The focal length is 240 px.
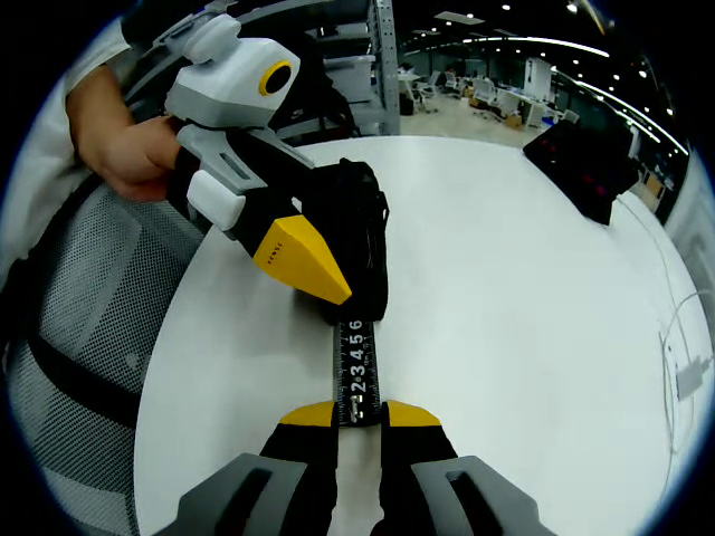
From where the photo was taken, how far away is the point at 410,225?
0.702 feet

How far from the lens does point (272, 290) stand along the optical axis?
181mm

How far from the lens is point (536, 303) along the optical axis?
155 millimetres

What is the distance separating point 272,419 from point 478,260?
0.198 m

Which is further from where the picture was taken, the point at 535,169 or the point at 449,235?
the point at 535,169

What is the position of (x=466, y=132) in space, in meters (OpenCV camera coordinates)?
(1.223, -1.764, 2.132)

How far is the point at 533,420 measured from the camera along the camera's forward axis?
10.6 cm

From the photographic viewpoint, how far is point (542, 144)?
0.983 ft

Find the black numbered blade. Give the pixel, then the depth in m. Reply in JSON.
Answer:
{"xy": [358, 362], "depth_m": 0.123}

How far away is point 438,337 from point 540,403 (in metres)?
0.092

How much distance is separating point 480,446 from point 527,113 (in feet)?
13.489

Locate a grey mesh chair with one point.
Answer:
(78, 357)

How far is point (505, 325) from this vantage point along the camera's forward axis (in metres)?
0.149

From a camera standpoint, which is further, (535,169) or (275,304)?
(535,169)

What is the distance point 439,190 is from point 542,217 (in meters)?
0.136

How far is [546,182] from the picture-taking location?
27.1 centimetres

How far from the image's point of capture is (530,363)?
0.129 metres

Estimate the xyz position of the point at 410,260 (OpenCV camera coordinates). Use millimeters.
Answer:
(40, -19, 189)

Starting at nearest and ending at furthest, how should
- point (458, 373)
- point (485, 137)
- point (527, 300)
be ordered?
1. point (458, 373)
2. point (527, 300)
3. point (485, 137)
